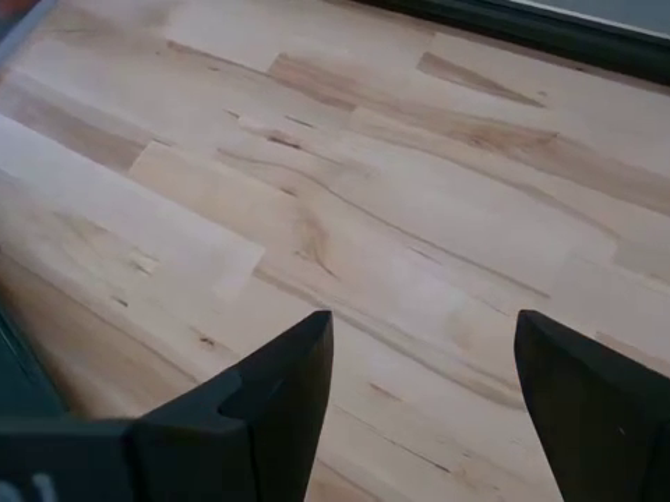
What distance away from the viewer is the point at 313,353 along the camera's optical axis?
0.287ft

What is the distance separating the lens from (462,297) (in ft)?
0.912

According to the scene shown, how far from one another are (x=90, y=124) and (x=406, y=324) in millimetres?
335

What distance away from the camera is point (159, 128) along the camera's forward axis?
0.400 metres

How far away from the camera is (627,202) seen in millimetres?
271

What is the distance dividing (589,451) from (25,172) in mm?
478

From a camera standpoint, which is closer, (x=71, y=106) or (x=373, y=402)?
(x=373, y=402)

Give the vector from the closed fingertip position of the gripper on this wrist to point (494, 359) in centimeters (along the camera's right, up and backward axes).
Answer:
(7.2, -4.4, -15.2)

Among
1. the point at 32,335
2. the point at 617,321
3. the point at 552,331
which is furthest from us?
the point at 32,335

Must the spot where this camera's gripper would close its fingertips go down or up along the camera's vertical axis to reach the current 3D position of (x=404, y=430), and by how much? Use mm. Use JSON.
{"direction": "down", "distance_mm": 84}

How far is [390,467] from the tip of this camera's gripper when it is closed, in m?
0.179

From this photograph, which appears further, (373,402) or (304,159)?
(304,159)

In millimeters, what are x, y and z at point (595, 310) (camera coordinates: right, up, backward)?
(155, -35, -253)

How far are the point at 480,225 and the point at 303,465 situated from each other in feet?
0.783

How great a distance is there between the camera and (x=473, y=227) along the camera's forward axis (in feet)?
0.961

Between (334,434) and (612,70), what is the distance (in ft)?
1.039

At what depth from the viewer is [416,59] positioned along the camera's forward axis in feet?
1.173

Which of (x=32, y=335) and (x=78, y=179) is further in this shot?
(x=78, y=179)

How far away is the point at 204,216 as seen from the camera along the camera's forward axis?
1.160 ft

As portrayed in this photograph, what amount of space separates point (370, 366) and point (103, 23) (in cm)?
43.3

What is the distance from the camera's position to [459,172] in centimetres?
31.1

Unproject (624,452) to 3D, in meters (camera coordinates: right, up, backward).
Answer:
(0.041, -0.028, -0.059)

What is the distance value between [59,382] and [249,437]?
0.331 m

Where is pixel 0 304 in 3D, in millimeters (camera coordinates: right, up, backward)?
(-242, -39, -356)

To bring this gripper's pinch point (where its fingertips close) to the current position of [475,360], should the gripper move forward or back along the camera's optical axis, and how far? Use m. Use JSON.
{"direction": "forward", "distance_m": 0.155}

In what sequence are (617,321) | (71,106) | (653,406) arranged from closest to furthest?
(653,406) < (617,321) < (71,106)

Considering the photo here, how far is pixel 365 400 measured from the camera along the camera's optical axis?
0.271 meters
